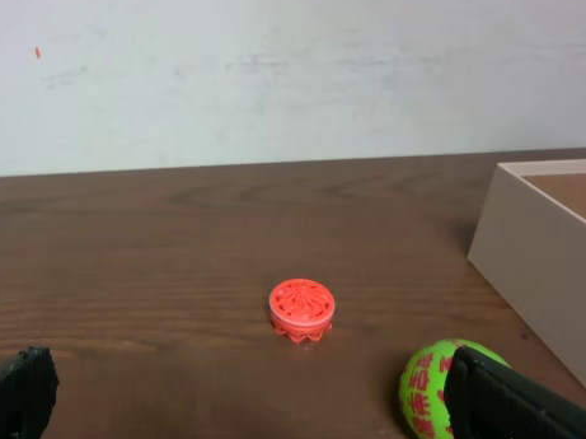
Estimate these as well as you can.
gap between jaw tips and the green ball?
roughly 18.0 centimetres

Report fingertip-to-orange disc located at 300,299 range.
roughly 24.3 centimetres

